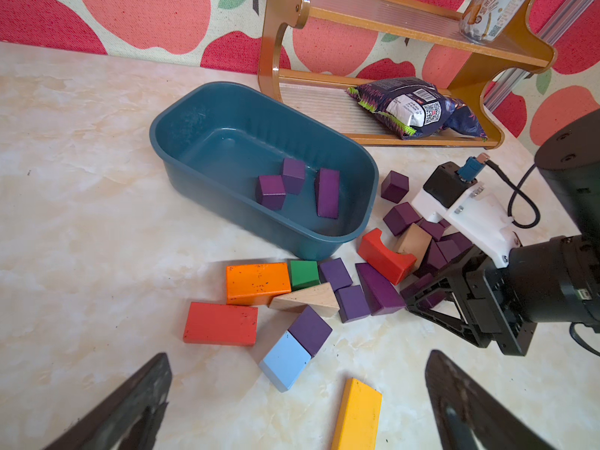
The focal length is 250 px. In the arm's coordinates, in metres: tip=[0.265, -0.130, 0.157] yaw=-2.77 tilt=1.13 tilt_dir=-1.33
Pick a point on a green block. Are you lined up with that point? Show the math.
Green block: pixel (304, 273)
Going straight down, the gripper lands at: (251, 394)
Gap right in the picture ≈ 0.044 m
Gap up in the picture ≈ 0.100 m
Picture right, in the arm's axes = (cos(yaw), sin(yaw)) = (cos(-2.77), sin(-2.77)) = (-0.932, -0.363)
Picture up, in the arm's axes = (-sin(yaw), cos(yaw)) = (0.363, -0.932)
Move = gap right × picture right + gap up × picture up = 0.044 × (-0.932, -0.363) + 0.100 × (0.363, -0.932) = (-0.005, -0.109) m
Target = tip + move = (0.265, -0.130) + (-0.005, -0.109) = (0.260, -0.239) m
Length of the move = √((-0.005)² + (-0.109)²) = 0.109 m
Lined up (within 0.02 m)? 0.109 ≥ 0.02, so no
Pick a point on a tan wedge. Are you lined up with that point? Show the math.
Tan wedge: pixel (310, 300)
Going straight down, the gripper lands at: (251, 394)
Gap right in the picture ≈ 0.045 m
Gap up in the picture ≈ 0.068 m
Picture right, in the arm's axes = (cos(yaw), sin(yaw)) = (cos(-2.77), sin(-2.77)) = (-0.932, -0.363)
Picture up, in the arm's axes = (-sin(yaw), cos(yaw)) = (0.363, -0.932)
Move = gap right × picture right + gap up × picture up = 0.045 × (-0.932, -0.363) + 0.068 × (0.363, -0.932) = (-0.017, -0.080) m
Target = tip + move = (0.265, -0.130) + (-0.017, -0.080) = (0.248, -0.210) m
Length of the move = √((-0.017)² + (-0.080)²) = 0.082 m
Lined up (within 0.02 m)? 0.082 ≥ 0.02, so no
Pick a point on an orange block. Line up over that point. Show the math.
Orange block: pixel (256, 283)
Going straight down, the gripper lands at: (251, 394)
Gap right in the picture ≈ -0.007 m
Gap up in the picture ≈ 0.079 m
Picture right, in the arm's axes = (cos(yaw), sin(yaw)) = (cos(-2.77), sin(-2.77)) = (-0.932, -0.363)
Picture up, in the arm's axes = (-sin(yaw), cos(yaw)) = (0.363, -0.932)
Move = gap right × picture right + gap up × picture up = -0.007 × (-0.932, -0.363) + 0.079 × (0.363, -0.932) = (0.035, -0.071) m
Target = tip + move = (0.265, -0.130) + (0.035, -0.071) = (0.300, -0.201) m
Length of the move = √(0.035² + (-0.071)²) = 0.079 m
Lined up before the move (within 0.02 m)? 0.079 ≥ 0.02, so no
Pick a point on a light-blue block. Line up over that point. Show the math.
Light-blue block: pixel (286, 365)
Going straight down, the gripper lands at: (251, 394)
Gap right in the picture ≈ 0.023 m
Gap up in the picture ≈ 0.017 m
Picture right, in the arm's axes = (cos(yaw), sin(yaw)) = (cos(-2.77), sin(-2.77)) = (-0.932, -0.363)
Picture up, in the arm's axes = (-sin(yaw), cos(yaw)) = (0.363, -0.932)
Move = gap right × picture right + gap up × picture up = 0.023 × (-0.932, -0.363) + 0.017 × (0.363, -0.932) = (-0.015, -0.024) m
Target = tip + move = (0.265, -0.130) + (-0.015, -0.024) = (0.250, -0.154) m
Length of the move = √((-0.015)² + (-0.024)²) = 0.028 m
Lined up before the move (within 0.02 m)? 0.028 ≥ 0.02, so no
